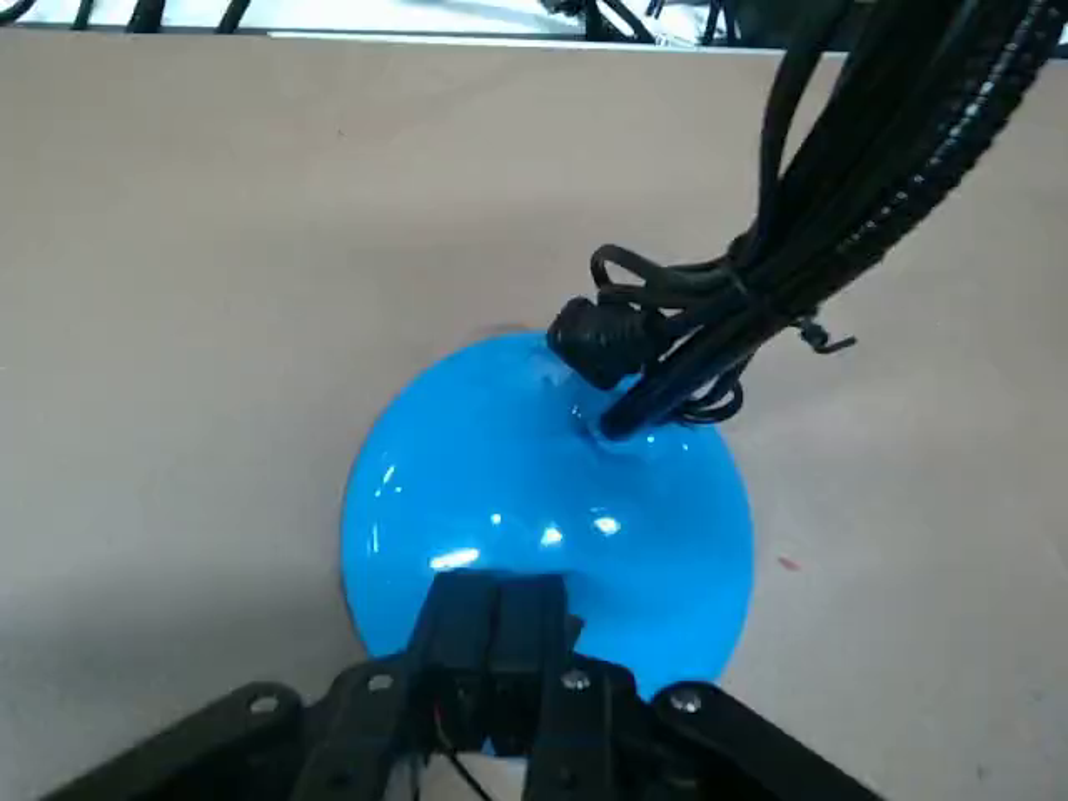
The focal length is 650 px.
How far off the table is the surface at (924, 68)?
Its height is 16.1 cm.
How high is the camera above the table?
The camera is at 21.8 cm.
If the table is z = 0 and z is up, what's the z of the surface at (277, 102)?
It's 0.0 cm up.
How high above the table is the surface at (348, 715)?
It's 11.4 cm up.
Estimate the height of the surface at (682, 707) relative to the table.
Its height is 12.0 cm.
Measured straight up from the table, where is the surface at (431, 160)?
It's 0.0 cm up.
